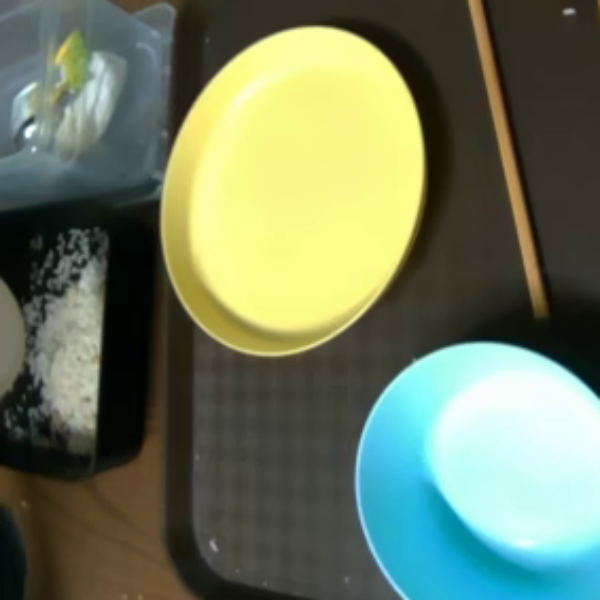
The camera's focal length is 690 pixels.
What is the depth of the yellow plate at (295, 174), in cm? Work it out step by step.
Real size ≈ 18.2 cm
Edges: (292, 30), (292, 353)
Apparent size = 353 - 30 = 323 px
Depth = focal length × real size / apparent size = 690 × 18.2 / 323 = 38.9 cm
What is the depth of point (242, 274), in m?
0.416
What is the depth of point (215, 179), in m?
0.435
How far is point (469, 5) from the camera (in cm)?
34.2
